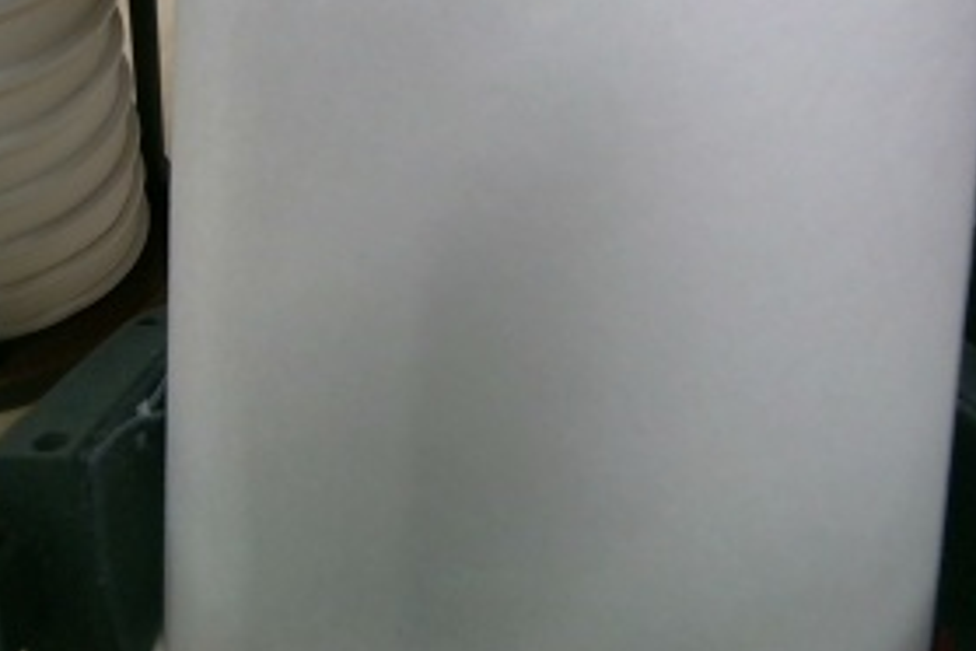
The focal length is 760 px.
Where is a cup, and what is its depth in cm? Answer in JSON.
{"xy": [578, 288], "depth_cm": 5.2}
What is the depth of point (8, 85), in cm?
13.7
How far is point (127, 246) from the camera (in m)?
0.196
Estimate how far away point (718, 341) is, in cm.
5.3
